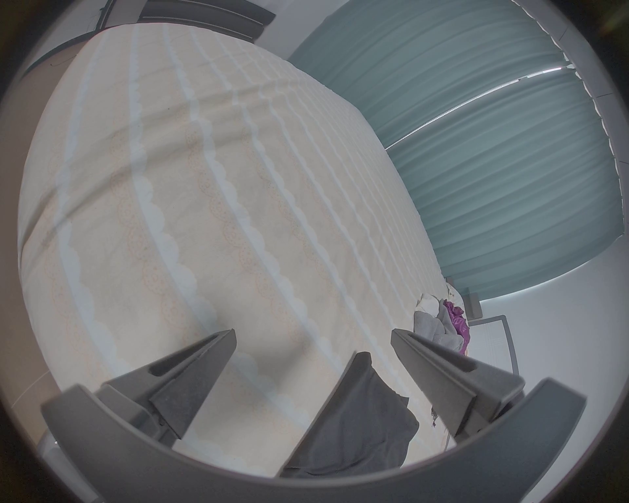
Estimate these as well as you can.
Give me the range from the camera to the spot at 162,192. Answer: About 112 millimetres.
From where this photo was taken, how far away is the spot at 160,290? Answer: About 97 millimetres.
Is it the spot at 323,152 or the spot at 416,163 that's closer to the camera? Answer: The spot at 323,152.
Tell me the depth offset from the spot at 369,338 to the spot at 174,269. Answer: About -137 millimetres.
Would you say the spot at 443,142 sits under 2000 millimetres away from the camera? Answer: Yep.
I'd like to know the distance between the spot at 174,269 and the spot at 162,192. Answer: About 70 millimetres.
